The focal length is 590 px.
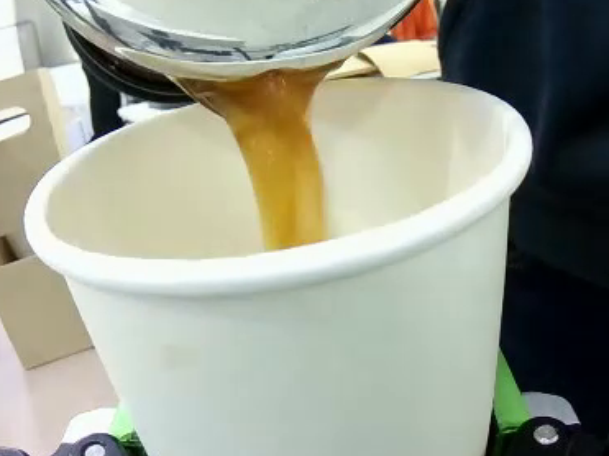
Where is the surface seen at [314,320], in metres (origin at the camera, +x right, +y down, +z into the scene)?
(0.001, 0.011, 0.071)

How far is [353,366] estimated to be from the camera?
0.075 m

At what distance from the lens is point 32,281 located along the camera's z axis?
1.420 ft

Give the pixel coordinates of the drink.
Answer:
(281, 163)

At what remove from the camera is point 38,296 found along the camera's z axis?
43.9 centimetres

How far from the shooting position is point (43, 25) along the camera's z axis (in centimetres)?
557.0

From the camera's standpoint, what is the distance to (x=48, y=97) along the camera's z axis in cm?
49.5

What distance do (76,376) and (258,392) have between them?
40.8 centimetres

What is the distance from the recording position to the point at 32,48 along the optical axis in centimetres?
556.8

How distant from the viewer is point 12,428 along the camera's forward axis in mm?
375

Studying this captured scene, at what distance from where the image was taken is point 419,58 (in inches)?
69.25

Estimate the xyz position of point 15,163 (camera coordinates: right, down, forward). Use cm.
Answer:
(-25.6, -5.5, 48.6)
